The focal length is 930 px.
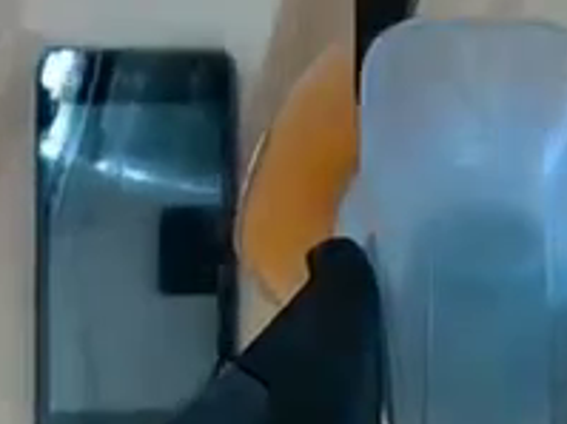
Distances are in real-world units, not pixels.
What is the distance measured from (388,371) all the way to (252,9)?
28.9cm

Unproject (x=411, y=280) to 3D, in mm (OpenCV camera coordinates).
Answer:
(13, 7, 92)

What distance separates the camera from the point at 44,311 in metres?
0.36

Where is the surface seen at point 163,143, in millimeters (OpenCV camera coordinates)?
(-45, -27, 364)

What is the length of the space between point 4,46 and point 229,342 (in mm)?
143

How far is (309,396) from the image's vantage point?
0.229 ft

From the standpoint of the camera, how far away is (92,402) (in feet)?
1.20

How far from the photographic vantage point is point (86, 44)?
0.36 meters

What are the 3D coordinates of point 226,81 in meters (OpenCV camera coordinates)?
(-0.021, -0.052, 0.364)

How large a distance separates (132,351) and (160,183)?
0.212ft

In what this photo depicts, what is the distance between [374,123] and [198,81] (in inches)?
10.84

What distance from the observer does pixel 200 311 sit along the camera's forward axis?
365 millimetres

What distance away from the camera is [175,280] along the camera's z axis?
36.5 cm

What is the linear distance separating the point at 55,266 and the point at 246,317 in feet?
0.24

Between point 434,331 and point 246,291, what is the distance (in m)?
0.27

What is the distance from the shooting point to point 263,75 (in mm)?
366

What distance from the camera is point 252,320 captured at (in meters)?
0.37

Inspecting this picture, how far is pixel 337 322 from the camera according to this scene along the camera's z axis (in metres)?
0.08
